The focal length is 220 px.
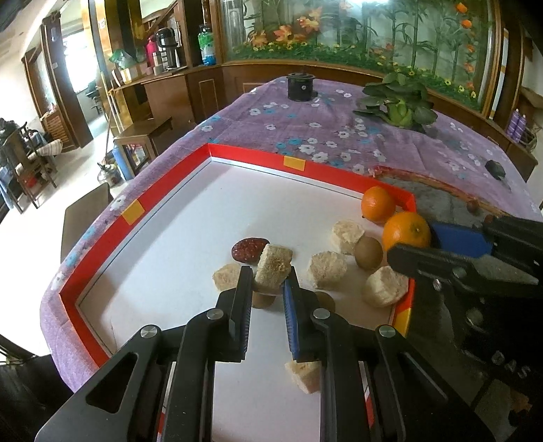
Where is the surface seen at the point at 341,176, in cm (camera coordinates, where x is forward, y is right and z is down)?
(21.6, 7.3, -4.6)

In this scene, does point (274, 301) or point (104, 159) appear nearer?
point (274, 301)

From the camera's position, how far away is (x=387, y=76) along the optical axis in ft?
1.022

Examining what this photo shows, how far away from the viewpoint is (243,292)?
9.4 cm

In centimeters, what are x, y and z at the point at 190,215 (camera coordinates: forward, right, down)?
(21.3, -8.4, -0.6)

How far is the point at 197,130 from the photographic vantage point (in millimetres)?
335

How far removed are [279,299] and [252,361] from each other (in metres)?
0.050

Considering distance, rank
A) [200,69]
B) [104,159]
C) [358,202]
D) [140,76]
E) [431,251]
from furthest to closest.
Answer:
[104,159] → [140,76] → [200,69] → [358,202] → [431,251]

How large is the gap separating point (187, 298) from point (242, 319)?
0.317 ft

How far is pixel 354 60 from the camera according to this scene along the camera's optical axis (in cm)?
95.3

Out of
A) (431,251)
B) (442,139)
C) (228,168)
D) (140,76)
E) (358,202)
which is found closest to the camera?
(431,251)

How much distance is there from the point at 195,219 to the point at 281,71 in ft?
4.114

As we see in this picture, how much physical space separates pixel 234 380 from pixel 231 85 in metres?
1.536

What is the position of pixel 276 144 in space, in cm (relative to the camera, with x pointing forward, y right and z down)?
(30.9, 0.8, -11.5)

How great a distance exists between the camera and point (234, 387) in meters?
0.108

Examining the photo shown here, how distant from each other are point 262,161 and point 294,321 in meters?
0.206

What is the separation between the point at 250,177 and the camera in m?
0.251

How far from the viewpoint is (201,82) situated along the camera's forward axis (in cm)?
116.4

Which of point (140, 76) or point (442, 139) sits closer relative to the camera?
point (442, 139)

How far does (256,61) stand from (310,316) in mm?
1423

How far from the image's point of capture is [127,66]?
1118 mm

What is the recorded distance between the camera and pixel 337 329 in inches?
2.74

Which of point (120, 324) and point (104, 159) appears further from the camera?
point (104, 159)
